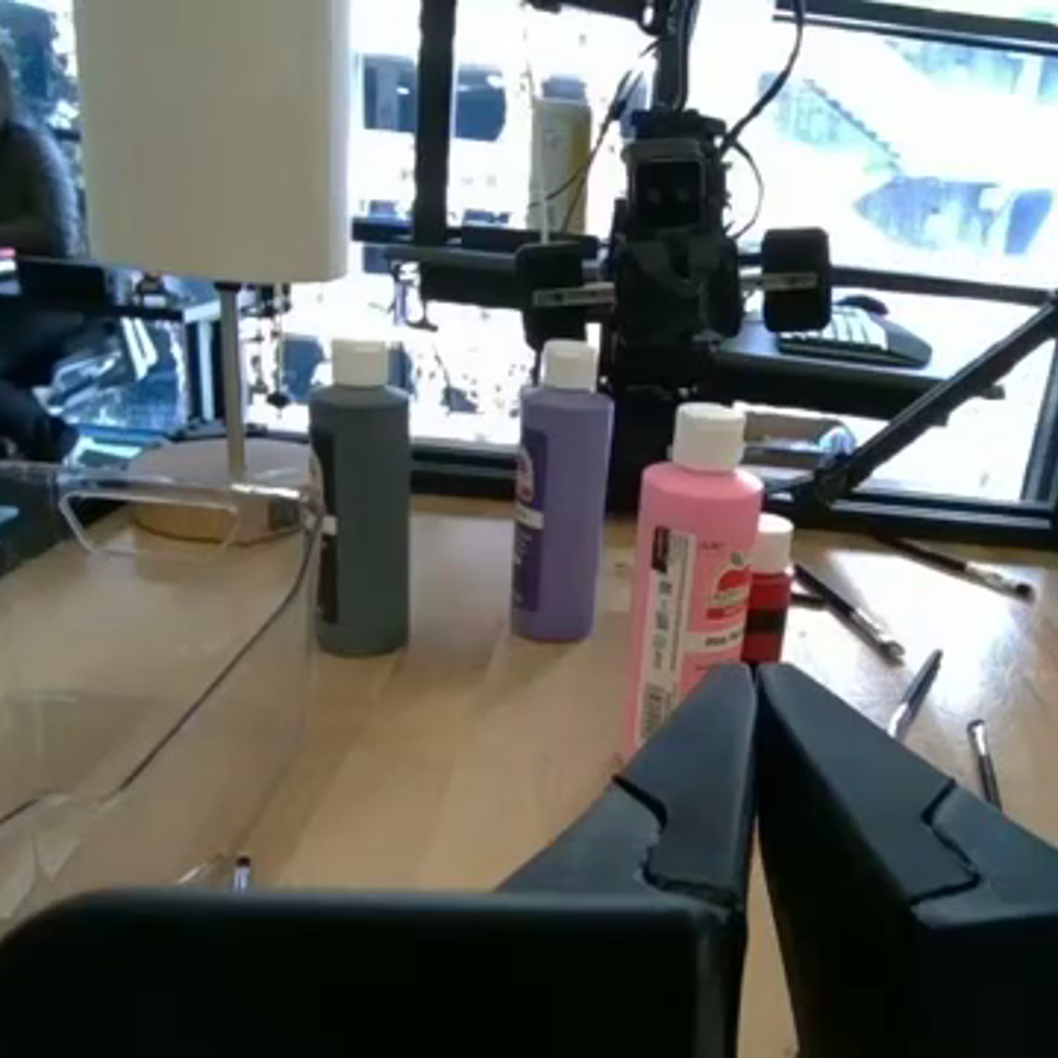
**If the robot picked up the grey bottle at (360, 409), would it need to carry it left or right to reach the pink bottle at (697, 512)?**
right

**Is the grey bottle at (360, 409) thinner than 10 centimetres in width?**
yes

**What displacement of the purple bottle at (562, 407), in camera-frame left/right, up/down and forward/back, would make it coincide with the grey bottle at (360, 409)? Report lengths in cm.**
left by 9.4 centimetres, down by 0.5 centimetres and back by 3.0 centimetres

